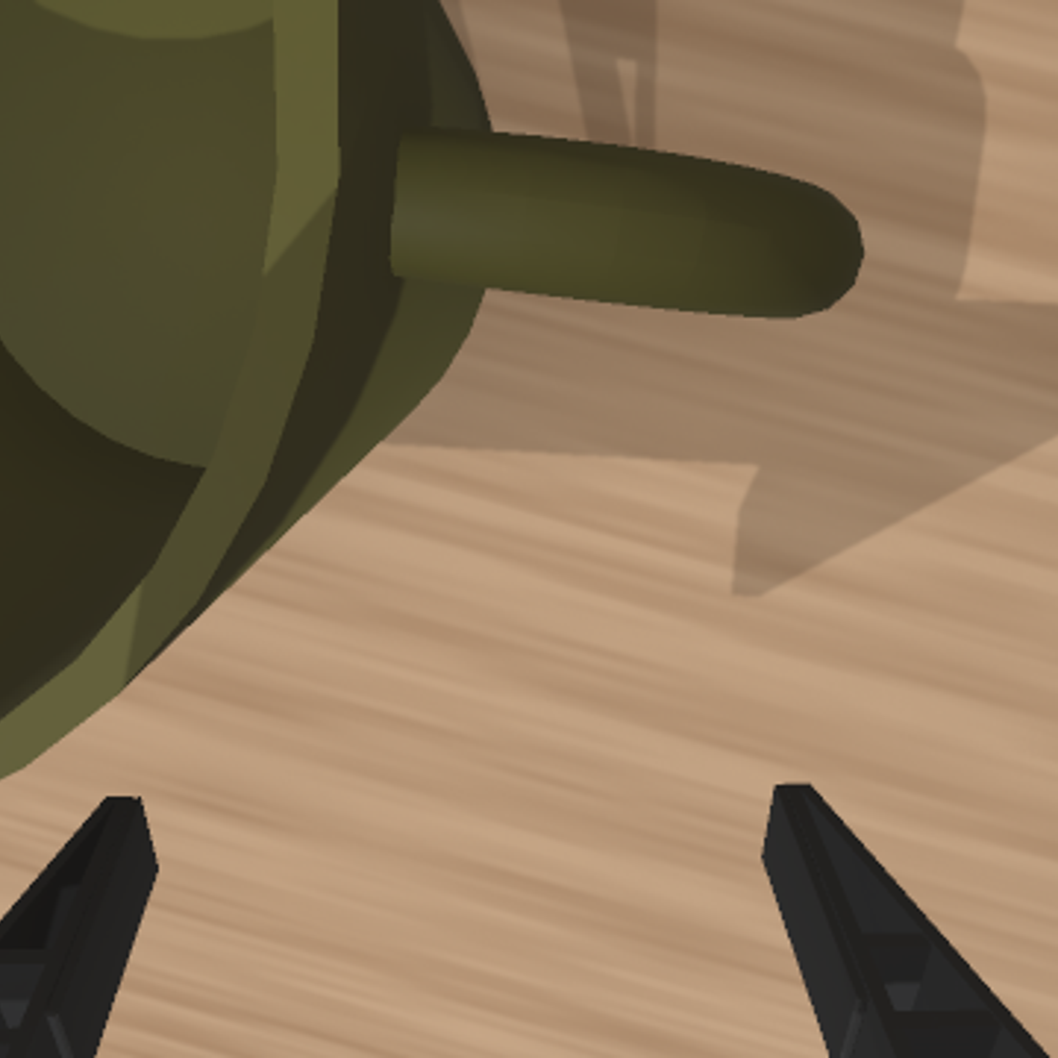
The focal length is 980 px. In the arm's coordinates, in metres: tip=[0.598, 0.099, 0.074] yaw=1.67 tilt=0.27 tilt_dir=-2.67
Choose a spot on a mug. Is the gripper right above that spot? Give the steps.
Mug: at (1, 360)
Spot straight below the gripper: (487, 681)
Gap right in the picture ≈ -0.077 m
Gap up in the picture ≈ 0.057 m
Picture right, in the arm's axes = (cos(yaw), sin(yaw)) = (cos(1.67), sin(1.67)) = (-0.099, 0.995)
Picture up, in the arm's axes = (-sin(yaw), cos(yaw)) = (-0.995, -0.099)
Move = gap right × picture right + gap up × picture up = -0.077 × (-0.099, 0.995) + 0.057 × (-0.995, -0.099) = (-0.049, -0.082) m
Target = tip + move = (0.598, 0.099) + (-0.049, -0.082) = (0.549, 0.017) m
Distance to move = √((-0.049)² + (-0.082)²) = 0.096 m
Lined up (within 0.02 m)? 0.096 ≥ 0.02, so no
